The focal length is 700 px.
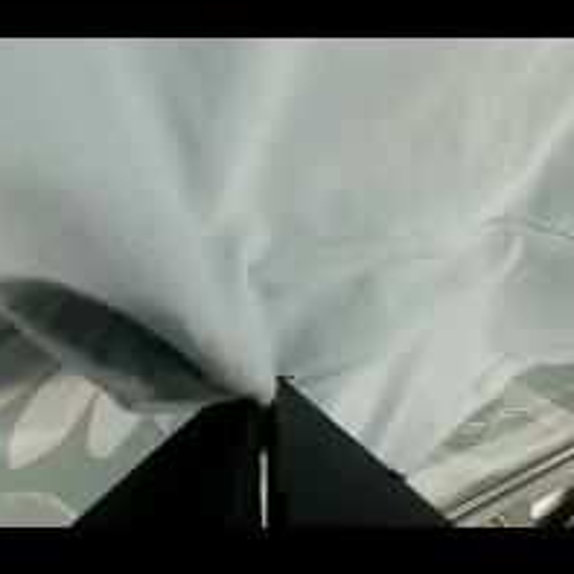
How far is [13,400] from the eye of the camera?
14.3 centimetres

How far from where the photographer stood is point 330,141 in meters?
0.16

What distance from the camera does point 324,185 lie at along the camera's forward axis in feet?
0.54

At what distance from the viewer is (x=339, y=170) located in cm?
16.5

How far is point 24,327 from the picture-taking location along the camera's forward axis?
0.13 meters

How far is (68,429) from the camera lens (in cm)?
15.8

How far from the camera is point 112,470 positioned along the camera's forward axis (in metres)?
0.18

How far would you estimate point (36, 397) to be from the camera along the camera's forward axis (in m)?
0.15

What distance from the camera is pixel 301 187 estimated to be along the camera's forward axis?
16.0 cm
